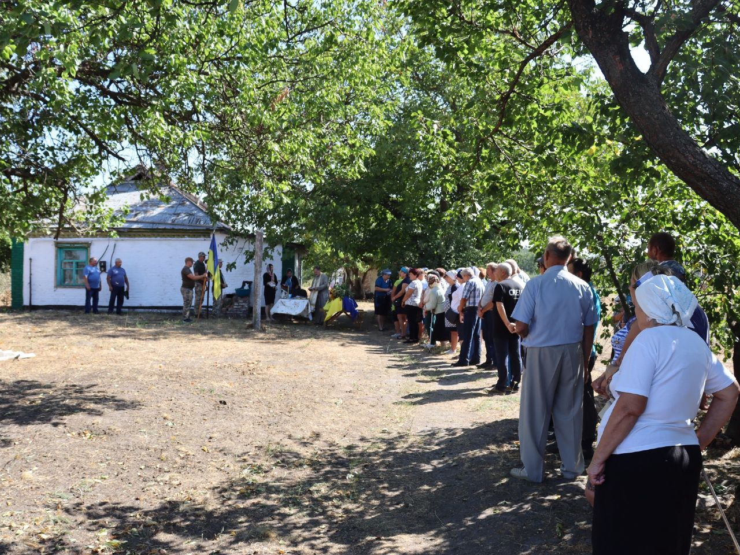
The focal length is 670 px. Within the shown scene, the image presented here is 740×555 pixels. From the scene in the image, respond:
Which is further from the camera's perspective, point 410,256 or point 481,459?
point 410,256

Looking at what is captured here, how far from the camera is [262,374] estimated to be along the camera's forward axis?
1069 cm

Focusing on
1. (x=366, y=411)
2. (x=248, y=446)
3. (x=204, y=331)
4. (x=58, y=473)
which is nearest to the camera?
(x=58, y=473)

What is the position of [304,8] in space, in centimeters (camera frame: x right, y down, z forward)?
(-102, -422, 1060)

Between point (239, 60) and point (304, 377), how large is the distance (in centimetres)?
497

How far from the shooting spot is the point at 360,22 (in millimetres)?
15434

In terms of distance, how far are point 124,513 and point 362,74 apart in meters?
12.5

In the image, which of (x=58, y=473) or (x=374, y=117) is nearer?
(x=58, y=473)

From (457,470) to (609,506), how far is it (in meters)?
3.25

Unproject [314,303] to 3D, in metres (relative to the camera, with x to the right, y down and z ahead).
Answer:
(-1.79, 0.85, 21.90)

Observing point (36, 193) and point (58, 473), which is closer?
point (58, 473)

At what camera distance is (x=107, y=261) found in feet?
77.7

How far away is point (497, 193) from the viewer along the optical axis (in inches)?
334

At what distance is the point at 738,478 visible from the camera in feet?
20.1

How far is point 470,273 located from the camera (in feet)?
39.4

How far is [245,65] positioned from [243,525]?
24.9ft

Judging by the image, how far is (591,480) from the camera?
3090 mm

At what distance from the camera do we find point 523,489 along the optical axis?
217 inches

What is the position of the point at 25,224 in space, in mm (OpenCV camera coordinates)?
(-5170, -795, 10249)

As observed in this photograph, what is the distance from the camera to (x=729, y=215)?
4685 millimetres

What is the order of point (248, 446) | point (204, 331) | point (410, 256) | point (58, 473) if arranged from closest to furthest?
point (58, 473) < point (248, 446) < point (204, 331) < point (410, 256)

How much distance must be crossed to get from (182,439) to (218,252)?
17468mm

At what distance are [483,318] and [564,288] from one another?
235 inches
